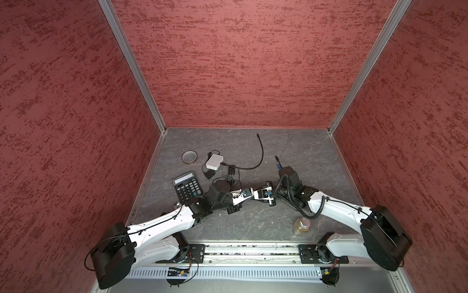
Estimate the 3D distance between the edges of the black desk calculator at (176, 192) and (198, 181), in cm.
12.0
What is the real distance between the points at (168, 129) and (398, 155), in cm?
128.9
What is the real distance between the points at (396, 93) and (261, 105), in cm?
65.1
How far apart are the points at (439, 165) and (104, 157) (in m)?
1.249
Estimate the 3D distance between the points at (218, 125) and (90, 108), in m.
0.729
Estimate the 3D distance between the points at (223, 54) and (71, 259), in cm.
99.9
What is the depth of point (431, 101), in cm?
62.6
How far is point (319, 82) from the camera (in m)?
1.006
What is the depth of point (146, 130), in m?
1.060
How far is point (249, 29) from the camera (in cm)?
78.9
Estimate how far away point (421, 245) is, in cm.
65.6
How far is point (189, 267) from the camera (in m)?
0.720
